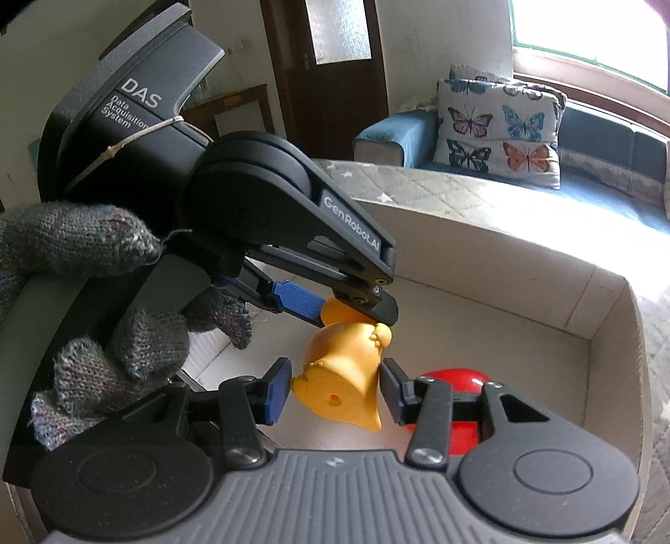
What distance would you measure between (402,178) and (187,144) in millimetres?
400

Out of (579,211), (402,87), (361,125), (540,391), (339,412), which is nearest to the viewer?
(339,412)

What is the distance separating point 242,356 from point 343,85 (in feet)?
7.22

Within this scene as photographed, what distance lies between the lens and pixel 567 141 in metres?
1.11

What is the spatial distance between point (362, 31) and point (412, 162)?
1376mm

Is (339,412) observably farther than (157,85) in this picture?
Yes

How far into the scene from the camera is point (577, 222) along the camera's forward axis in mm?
309

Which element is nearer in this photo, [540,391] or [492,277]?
[540,391]

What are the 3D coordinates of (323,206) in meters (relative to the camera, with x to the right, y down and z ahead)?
(-0.004, -0.028, 0.102)

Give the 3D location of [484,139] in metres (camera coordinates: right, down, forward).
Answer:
(0.674, -0.677, 1.162)

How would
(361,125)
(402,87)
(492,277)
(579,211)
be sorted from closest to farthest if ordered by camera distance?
(492,277) < (579,211) < (402,87) < (361,125)

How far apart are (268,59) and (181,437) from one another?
2483mm

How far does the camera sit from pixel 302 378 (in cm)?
13.6

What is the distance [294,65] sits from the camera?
6.181 ft

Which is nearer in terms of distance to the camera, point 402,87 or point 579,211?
point 579,211

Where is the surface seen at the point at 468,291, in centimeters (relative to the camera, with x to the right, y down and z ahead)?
(10.9, 0.1, 23.7)

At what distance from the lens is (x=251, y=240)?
0.11m

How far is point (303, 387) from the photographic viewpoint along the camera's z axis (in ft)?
0.45

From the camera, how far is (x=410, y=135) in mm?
1104

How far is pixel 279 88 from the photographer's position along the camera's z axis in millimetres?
1942

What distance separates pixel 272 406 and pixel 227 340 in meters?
0.16

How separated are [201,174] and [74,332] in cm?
7.6

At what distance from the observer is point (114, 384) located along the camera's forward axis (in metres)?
0.09
